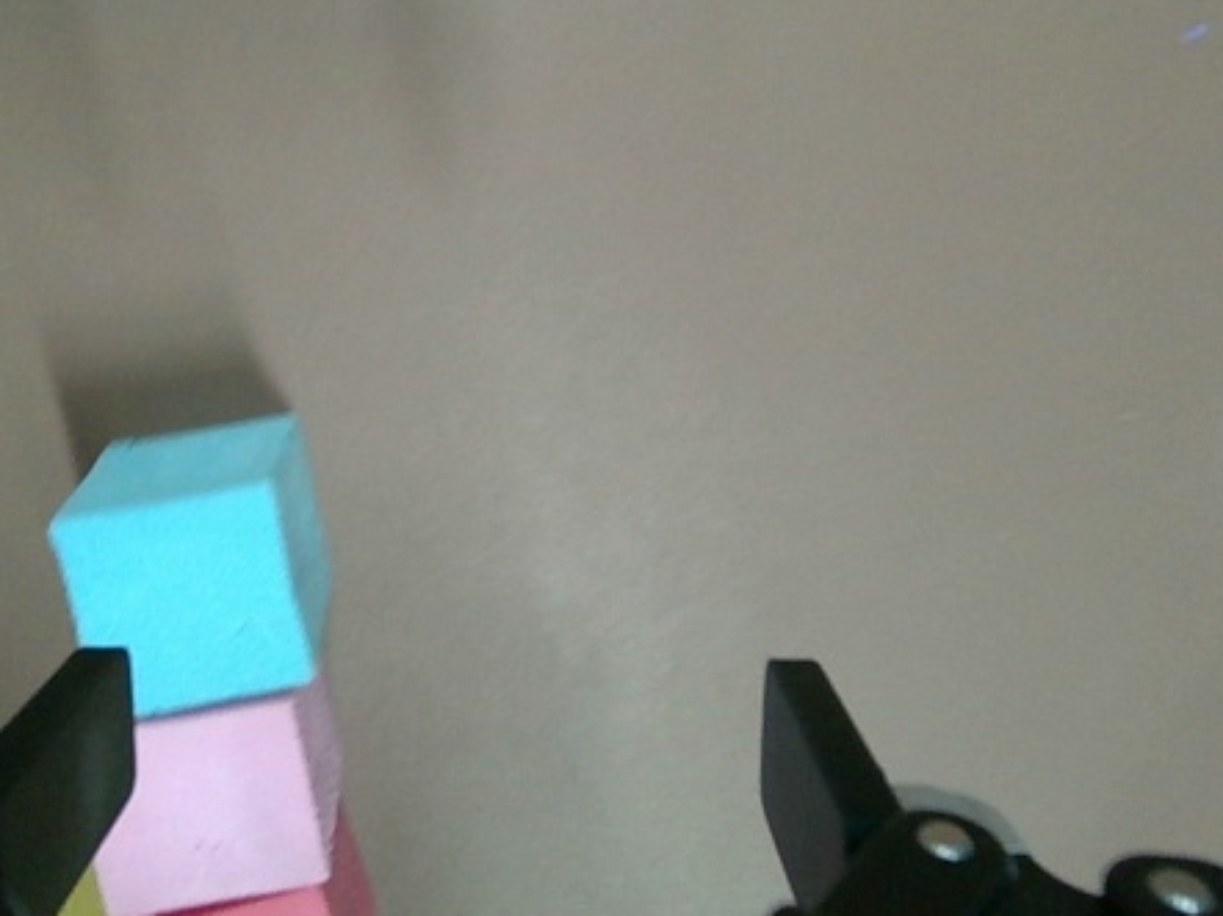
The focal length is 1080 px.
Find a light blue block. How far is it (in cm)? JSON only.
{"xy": [186, 538], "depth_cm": 27.3}
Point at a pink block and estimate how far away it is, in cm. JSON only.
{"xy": [228, 820], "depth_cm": 29.1}
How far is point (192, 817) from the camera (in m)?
0.290
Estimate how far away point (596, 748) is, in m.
0.369
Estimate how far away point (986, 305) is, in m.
0.352
